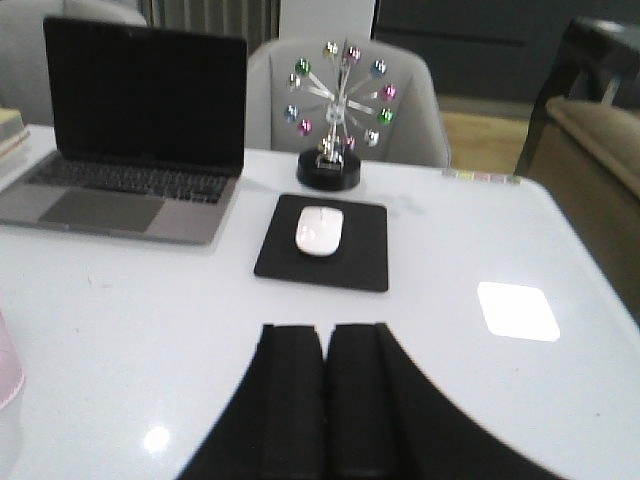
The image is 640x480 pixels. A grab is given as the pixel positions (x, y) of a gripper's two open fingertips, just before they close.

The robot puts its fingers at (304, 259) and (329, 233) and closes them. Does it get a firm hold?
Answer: No

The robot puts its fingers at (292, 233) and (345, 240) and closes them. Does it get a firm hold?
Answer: Yes

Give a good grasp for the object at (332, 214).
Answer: [[289, 233], [347, 241]]

